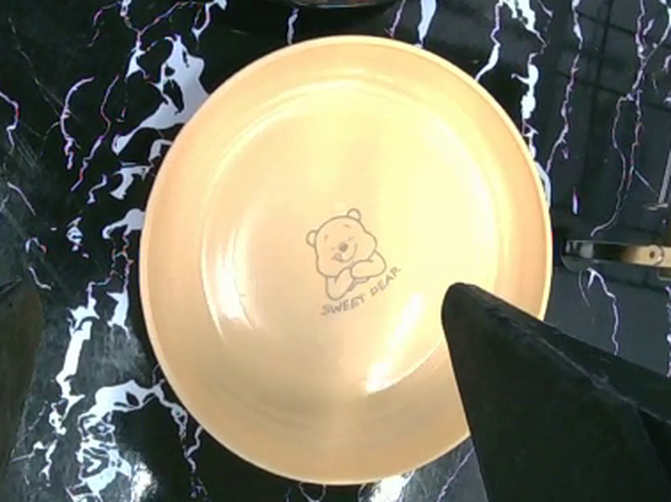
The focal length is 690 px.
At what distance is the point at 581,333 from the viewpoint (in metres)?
0.397

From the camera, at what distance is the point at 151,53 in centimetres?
29.3

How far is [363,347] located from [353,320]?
0.047ft

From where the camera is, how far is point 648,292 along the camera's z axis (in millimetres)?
414

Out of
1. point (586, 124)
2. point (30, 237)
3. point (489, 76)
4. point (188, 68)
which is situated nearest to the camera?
point (30, 237)

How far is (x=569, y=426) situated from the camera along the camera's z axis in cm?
10.0

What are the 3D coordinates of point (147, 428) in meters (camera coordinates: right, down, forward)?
(-0.084, 0.079, 0.305)

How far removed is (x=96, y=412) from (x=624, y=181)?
0.305 metres

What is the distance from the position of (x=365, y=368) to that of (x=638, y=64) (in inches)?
9.11

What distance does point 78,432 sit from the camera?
29.3 cm

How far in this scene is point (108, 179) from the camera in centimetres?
29.0

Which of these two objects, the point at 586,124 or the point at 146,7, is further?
the point at 586,124

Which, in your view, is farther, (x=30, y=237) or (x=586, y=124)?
(x=586, y=124)

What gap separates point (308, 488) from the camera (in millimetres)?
338

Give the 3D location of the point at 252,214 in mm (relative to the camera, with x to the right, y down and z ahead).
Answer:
(-38, -17, 311)

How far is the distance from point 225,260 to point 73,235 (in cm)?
6.7

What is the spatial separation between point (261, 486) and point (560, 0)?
0.965ft

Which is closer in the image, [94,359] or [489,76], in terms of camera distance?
[94,359]

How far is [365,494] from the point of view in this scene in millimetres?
351

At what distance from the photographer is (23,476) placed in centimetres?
28.5

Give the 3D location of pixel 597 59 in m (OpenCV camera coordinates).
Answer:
(0.142, -0.105, 0.389)

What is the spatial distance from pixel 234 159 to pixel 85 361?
0.358 feet

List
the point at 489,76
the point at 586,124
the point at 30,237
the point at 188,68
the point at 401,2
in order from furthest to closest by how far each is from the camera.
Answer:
the point at 586,124
the point at 489,76
the point at 401,2
the point at 188,68
the point at 30,237
